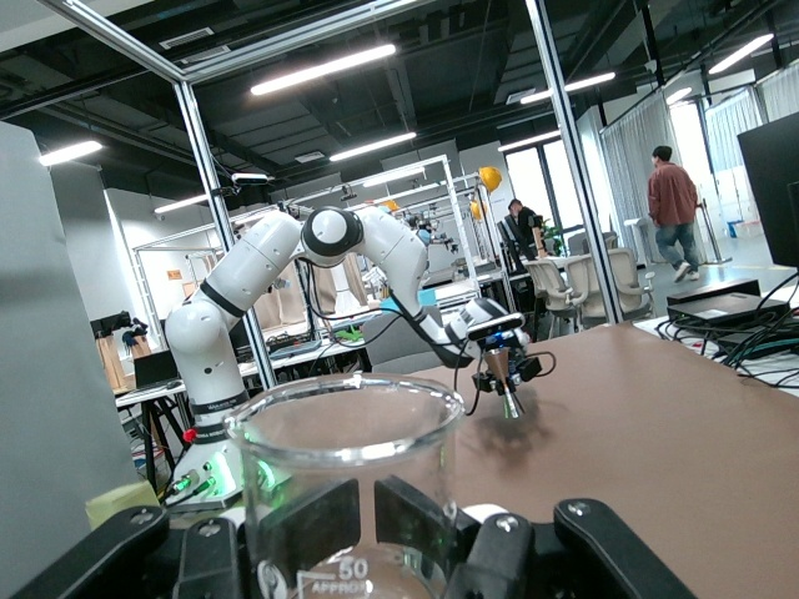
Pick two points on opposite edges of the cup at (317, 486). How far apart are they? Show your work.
Real size ≈ 4.2 cm
Edges: (245, 486), (451, 486)
Apparent size = 451 - 245 = 206 px
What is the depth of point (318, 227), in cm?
106.3
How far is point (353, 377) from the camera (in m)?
0.134
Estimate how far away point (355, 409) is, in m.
0.121
